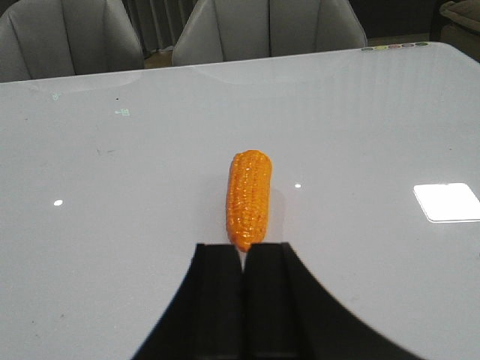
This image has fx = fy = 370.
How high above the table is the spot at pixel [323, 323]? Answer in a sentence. Its height is 17.7 centimeters.
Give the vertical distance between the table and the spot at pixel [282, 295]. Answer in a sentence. Its height is 17.0 centimeters.
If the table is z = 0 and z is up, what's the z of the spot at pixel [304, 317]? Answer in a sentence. Its height is 17.7 centimeters.
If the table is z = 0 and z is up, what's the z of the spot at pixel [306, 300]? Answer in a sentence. Its height is 17.5 centimeters.
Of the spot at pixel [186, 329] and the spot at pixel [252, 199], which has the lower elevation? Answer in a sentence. It's the spot at pixel [252, 199].
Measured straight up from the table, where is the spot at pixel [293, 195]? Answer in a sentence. Its height is 0.0 centimeters.
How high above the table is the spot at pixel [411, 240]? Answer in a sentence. It's 0.0 centimeters up.
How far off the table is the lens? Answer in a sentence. It's 24.6 centimeters up.
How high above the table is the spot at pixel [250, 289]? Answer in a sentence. Its height is 17.0 centimeters.
